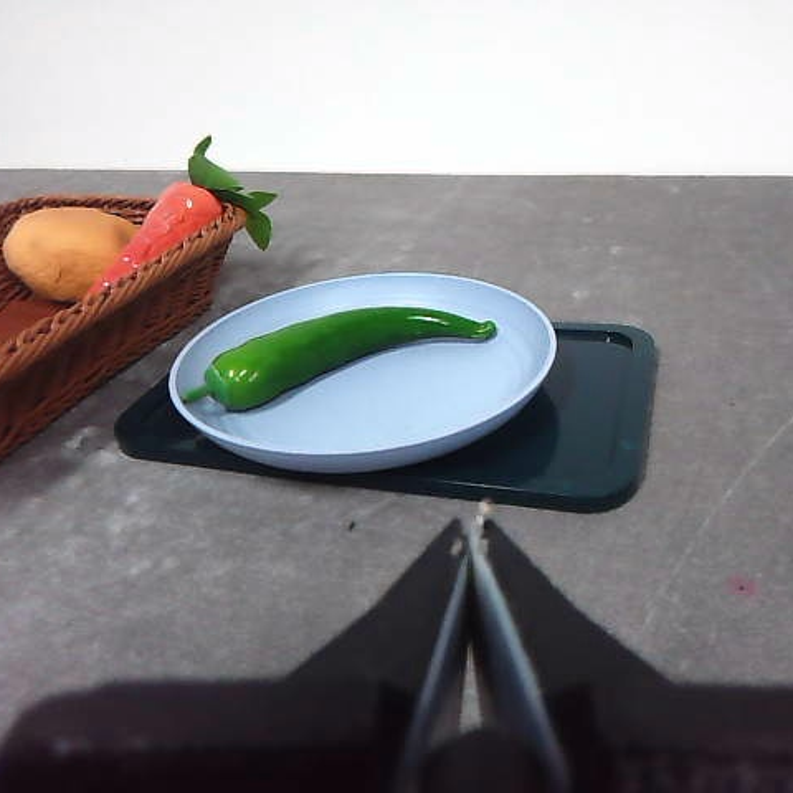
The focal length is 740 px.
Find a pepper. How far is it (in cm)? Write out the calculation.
Pixel: (336, 346)
Opposite edges: (182, 393), (451, 313)
Size in the image = √((451 - 182)² + (393 - 313)²) = 281 px
True size ≈ 15.5 cm
Distance = focal length · true size / size in the image = 740 · 15.5 / 281 = 40.8 cm
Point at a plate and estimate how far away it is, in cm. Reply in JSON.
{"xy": [408, 413], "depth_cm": 37.5}
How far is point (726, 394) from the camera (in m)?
0.383
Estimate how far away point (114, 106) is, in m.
0.781
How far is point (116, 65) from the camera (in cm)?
75.5
